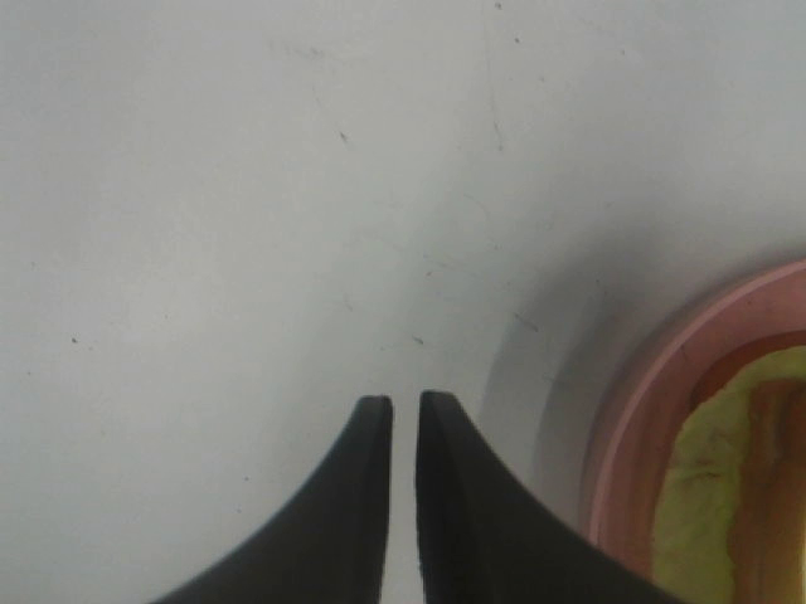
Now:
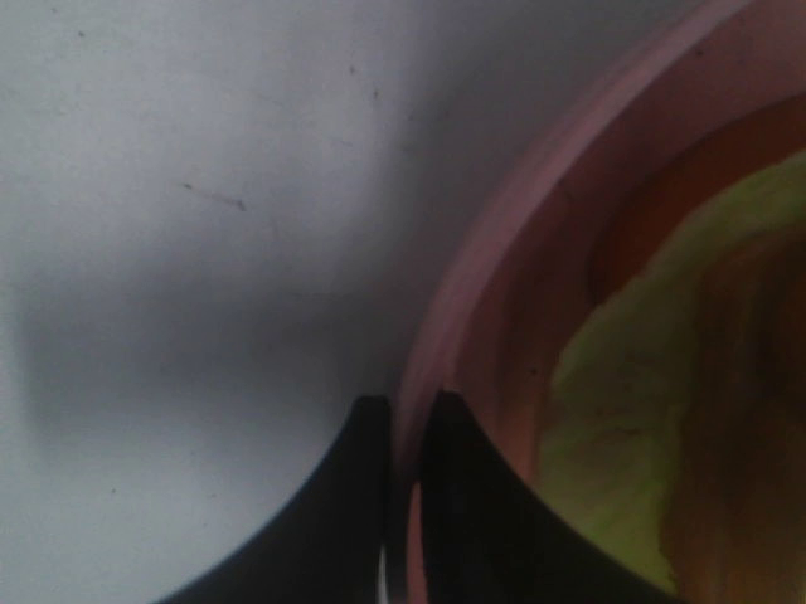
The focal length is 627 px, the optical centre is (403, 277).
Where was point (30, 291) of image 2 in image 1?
[442, 348]
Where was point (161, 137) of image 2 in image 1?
[518, 294]
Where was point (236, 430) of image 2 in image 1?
[504, 448]
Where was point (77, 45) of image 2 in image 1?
[500, 252]
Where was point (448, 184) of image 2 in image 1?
[635, 343]
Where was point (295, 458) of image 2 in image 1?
[528, 475]
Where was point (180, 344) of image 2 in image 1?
[494, 391]
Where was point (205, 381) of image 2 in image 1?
[499, 415]
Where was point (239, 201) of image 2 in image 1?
[541, 329]
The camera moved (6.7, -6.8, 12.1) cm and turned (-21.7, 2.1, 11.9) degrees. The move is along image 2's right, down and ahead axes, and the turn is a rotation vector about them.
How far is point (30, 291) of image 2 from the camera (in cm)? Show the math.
Same point in image 1: (442, 348)
Lens distortion: small
Corrected for the turn = (442, 348) rotated by (21.7, -2.1, -11.9) degrees = (409, 100)
Parallax in x = 409 - 30 = 379 px
Pixels from centre = 409 - 403 = 6 px
Depth = (focal length * move right - pixels from centre * move ahead) / parallax = (627 * 6.7 - 6 * 12.1) / 379 = (4200.9 - 72.6) / 379 = 4128.3 / 379 = 10.9 cm
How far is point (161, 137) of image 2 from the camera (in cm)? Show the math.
Same point in image 1: (518, 294)
Lens distortion: small
Corrected for the turn = (518, 294) rotated by (21.7, -2.1, -11.9) degrees = (477, 25)
Parallax in x = 477 - 161 = 316 px
Pixels from centre = 477 - 403 = 74 px
Depth = (focal length * move right - pixels from centre * move ahead) / parallax = (627 * 6.7 - 74 * 12.1) / 316 = (4200.9 - 895.4) / 316 = 3305.5 / 316 = 10.5 cm
